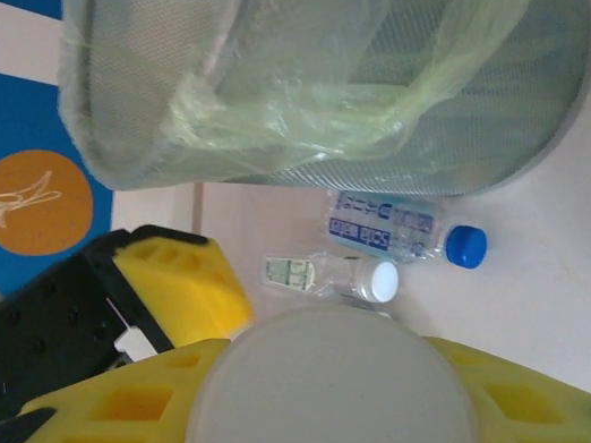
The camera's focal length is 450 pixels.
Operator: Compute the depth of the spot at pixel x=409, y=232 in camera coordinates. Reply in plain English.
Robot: Depth: 362 millimeters.
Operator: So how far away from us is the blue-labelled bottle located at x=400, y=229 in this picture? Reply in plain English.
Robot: 364 millimeters from the camera.
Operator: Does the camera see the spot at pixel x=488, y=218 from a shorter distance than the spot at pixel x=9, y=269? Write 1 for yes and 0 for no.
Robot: 1
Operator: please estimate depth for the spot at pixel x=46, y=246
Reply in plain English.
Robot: It's roughly 700 millimeters from the lens.
